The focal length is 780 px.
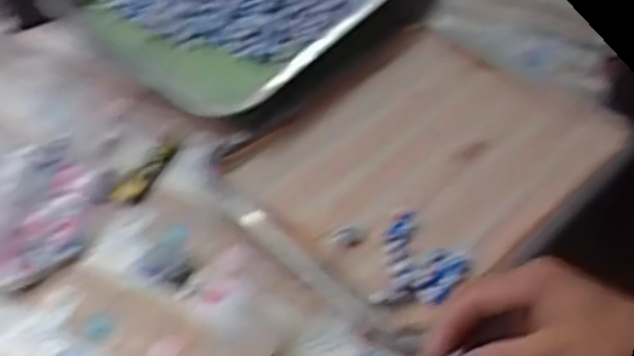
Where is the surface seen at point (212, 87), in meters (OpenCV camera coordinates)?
(-0.092, -0.080, 0.694)

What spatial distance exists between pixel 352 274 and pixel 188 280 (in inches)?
4.92

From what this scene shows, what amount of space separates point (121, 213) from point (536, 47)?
1.367 feet

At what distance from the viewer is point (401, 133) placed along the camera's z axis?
68.0 centimetres

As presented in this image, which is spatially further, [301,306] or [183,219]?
[183,219]

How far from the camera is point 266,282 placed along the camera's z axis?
584mm

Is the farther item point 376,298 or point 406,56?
point 406,56

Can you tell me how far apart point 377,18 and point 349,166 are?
150 mm

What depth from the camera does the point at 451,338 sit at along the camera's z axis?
1.469 ft

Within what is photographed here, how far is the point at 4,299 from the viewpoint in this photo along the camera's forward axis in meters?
0.582

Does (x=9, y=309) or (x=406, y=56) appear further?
(x=406, y=56)

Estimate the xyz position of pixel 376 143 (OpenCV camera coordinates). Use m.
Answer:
(0.051, -0.030, 0.671)

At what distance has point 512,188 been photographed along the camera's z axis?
2.142 ft

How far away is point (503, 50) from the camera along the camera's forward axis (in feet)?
2.439

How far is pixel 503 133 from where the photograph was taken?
689 millimetres

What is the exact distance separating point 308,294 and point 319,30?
26.4cm

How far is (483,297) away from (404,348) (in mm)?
118

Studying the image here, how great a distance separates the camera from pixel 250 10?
727 mm

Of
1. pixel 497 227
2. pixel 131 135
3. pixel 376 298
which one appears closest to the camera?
pixel 376 298

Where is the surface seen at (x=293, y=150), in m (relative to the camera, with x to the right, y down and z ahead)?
(-0.019, -0.023, 0.660)

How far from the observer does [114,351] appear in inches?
22.10

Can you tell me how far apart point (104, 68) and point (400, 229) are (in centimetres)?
31.7

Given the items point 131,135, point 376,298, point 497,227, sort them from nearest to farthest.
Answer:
1. point 376,298
2. point 497,227
3. point 131,135
